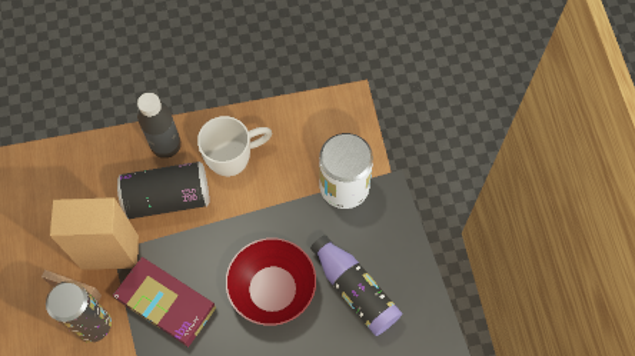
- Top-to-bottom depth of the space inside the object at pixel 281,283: 4.1cm
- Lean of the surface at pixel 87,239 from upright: 2°
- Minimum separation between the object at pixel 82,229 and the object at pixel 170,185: 1.6cm
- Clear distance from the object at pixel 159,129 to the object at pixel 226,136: 3.8cm
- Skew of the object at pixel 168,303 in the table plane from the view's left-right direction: 33°
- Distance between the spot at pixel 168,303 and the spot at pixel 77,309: 14.4cm
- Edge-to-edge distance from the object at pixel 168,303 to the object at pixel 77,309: 2.0cm
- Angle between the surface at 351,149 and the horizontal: 0°
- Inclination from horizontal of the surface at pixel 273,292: 0°
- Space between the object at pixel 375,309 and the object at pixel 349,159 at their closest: 5.3cm
